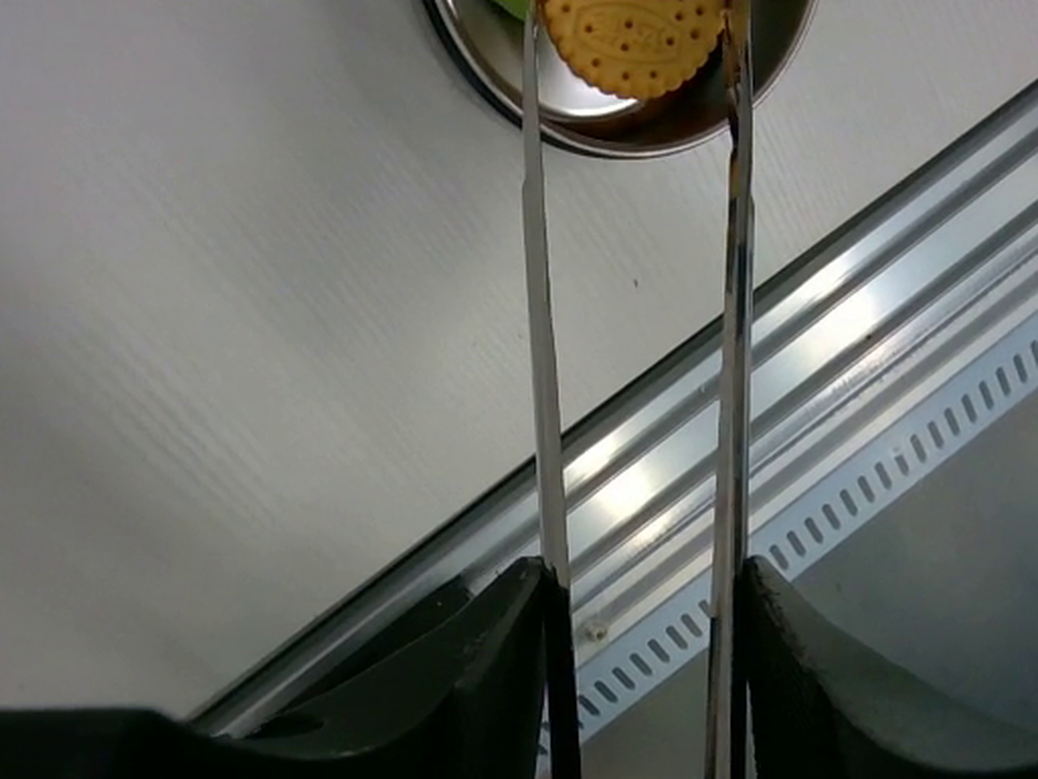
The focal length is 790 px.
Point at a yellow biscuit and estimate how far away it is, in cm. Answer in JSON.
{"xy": [636, 41], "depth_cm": 20.2}
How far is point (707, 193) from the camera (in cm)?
31.0
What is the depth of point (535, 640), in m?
0.13
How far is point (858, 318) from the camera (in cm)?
35.3
